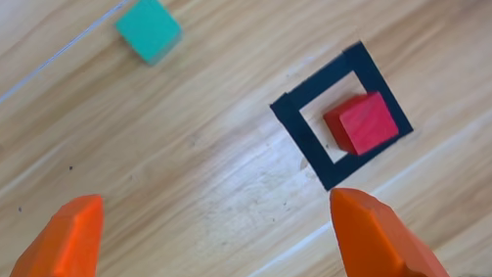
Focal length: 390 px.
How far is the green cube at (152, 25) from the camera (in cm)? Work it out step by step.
Actual size ≈ 4.2 cm
Edges: (132, 47), (168, 10)
Apparent size = √((168 - 132)² + (47 - 10)²) = 52 px
Depth = focal length × actual size / apparent size = 390 × 4.2 / 52 = 31.5 cm
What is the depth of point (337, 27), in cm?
35.4
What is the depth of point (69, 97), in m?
0.361
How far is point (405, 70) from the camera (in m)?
0.362
